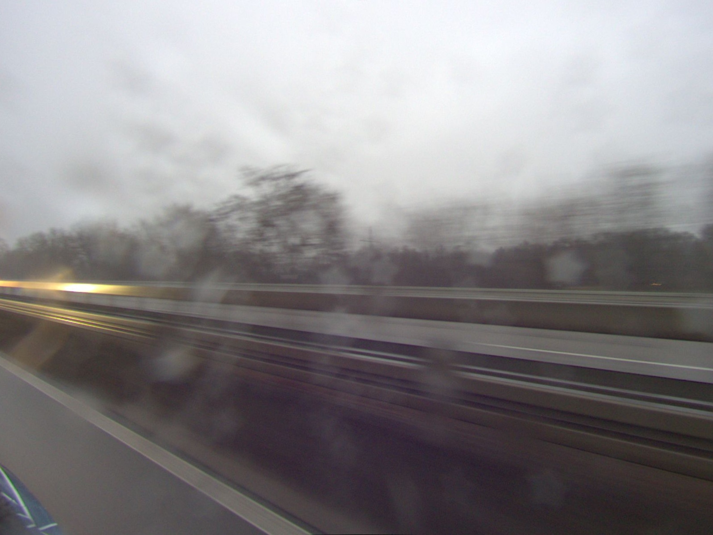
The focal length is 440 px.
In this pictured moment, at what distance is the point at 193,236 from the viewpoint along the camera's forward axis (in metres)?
40.8

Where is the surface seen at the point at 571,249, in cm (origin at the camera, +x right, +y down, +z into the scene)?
(921, -73, 1887)

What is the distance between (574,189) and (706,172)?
4792mm

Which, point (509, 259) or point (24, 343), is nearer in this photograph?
point (24, 343)

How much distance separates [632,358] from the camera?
2.58m

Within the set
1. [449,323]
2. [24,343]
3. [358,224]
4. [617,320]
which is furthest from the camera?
[358,224]

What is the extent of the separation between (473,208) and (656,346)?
853 inches

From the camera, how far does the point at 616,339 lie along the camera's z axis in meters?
2.62

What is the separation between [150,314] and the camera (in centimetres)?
823

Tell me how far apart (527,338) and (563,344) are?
8.6 inches

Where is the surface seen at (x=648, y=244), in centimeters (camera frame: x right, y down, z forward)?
(1154, -86, 1737)

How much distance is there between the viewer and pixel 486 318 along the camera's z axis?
10.00ft

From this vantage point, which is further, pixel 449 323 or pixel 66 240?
pixel 66 240

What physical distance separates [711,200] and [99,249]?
210 feet

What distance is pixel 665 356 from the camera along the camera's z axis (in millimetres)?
2427

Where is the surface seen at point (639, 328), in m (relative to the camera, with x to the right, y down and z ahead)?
(1.59, 0.33, 2.47)

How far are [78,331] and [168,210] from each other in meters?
45.1

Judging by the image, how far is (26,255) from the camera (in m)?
69.6

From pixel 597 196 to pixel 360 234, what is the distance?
519 inches

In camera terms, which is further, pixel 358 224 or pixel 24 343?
pixel 358 224

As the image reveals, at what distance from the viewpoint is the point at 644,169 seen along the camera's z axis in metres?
17.7

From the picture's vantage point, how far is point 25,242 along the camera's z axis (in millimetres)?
68972

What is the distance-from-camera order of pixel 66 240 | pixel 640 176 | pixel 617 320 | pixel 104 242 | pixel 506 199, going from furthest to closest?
pixel 66 240
pixel 104 242
pixel 506 199
pixel 640 176
pixel 617 320
